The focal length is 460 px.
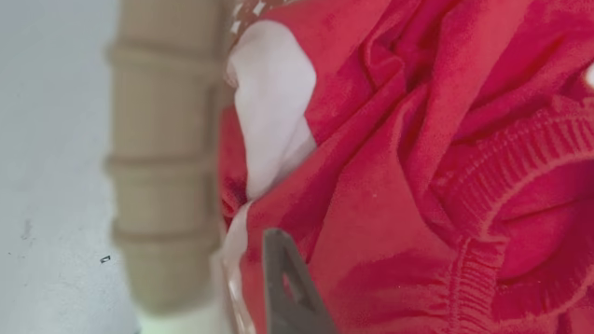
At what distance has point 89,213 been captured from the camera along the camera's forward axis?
0.424 m

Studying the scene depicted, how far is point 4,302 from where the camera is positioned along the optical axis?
0.407 metres

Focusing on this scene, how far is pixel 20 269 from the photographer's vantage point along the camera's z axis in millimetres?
409

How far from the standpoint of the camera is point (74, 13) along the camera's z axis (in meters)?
0.413

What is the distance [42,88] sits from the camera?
1.353 feet

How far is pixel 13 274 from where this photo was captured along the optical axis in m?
0.408

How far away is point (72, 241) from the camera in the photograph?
0.419m

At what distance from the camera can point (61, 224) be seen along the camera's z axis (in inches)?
16.45
